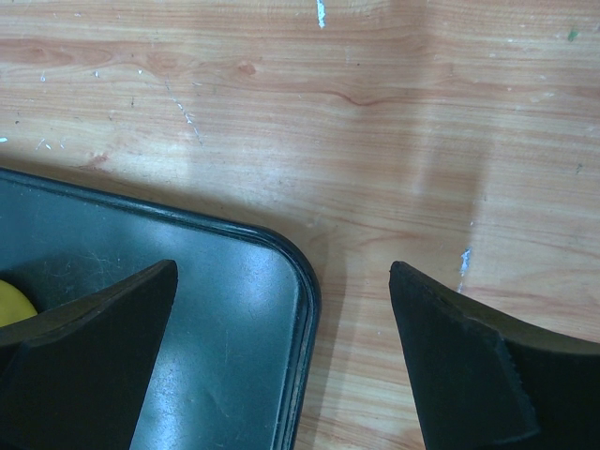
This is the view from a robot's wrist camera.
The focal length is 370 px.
Before grasping the black tray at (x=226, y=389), does the gripper need to go left?
Yes
